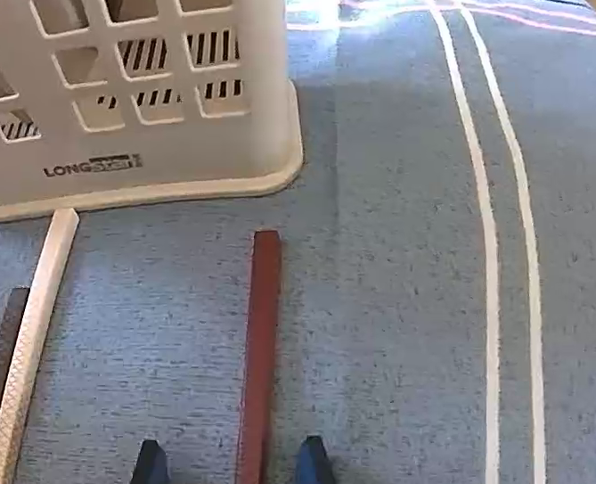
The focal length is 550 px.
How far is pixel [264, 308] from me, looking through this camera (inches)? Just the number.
5.6

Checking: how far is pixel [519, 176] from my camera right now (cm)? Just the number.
16.2

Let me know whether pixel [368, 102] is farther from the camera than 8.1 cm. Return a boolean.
True

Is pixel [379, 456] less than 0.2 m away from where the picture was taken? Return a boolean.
True

